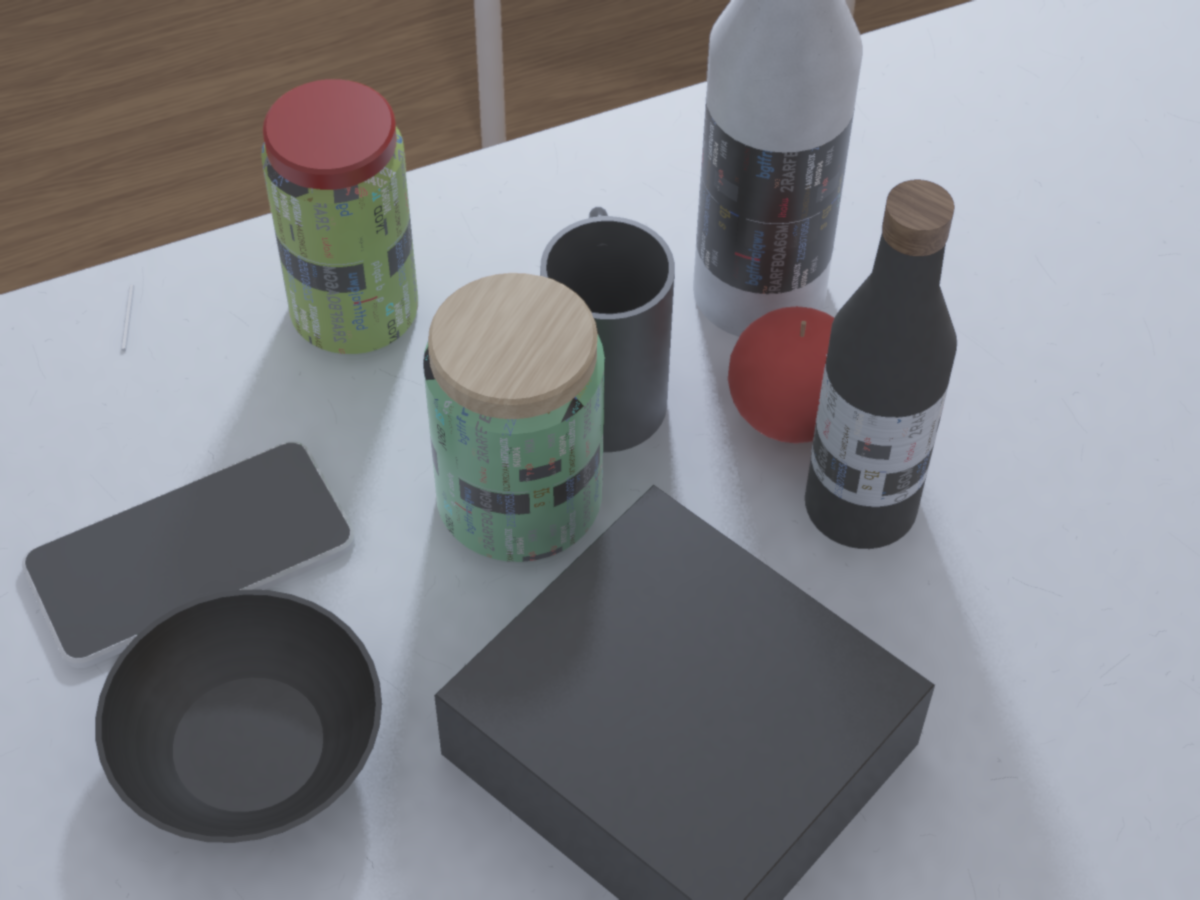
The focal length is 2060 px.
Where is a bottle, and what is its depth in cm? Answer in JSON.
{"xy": [885, 379], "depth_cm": 95.4}
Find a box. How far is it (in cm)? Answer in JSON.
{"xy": [681, 714], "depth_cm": 94.3}
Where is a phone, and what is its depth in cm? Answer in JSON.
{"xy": [186, 550], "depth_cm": 105.4}
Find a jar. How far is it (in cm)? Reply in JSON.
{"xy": [515, 415], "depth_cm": 95.8}
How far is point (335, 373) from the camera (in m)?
1.13
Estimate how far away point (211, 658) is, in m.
1.01
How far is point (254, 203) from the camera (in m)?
2.37
